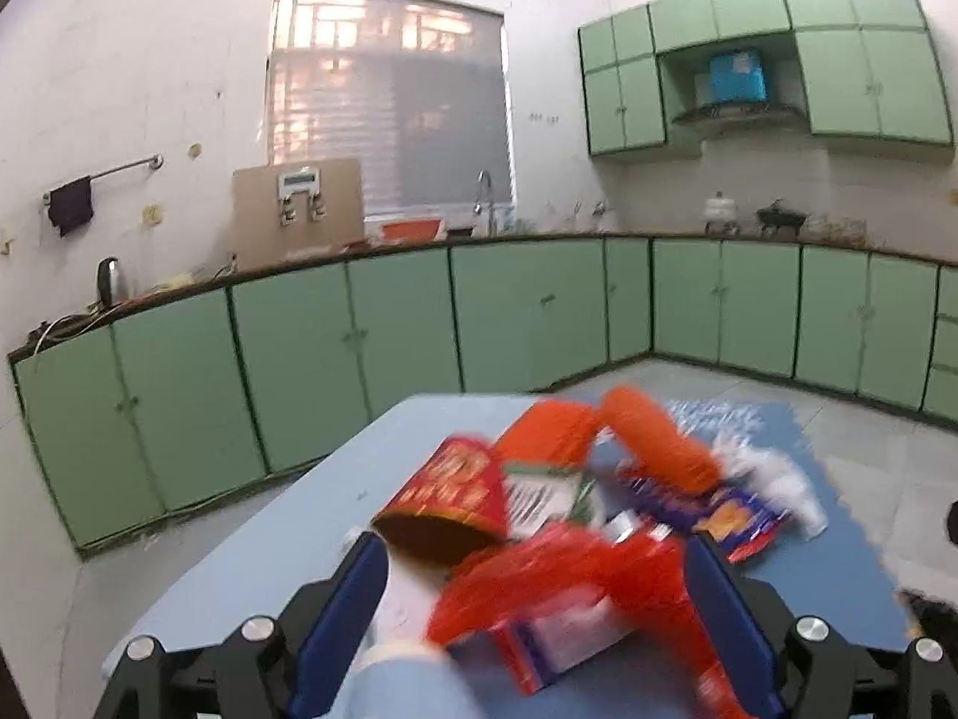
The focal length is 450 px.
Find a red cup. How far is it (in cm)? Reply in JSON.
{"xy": [449, 513], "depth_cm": 25.2}
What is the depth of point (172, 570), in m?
1.016
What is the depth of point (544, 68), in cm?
230.6
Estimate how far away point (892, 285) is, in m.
1.543
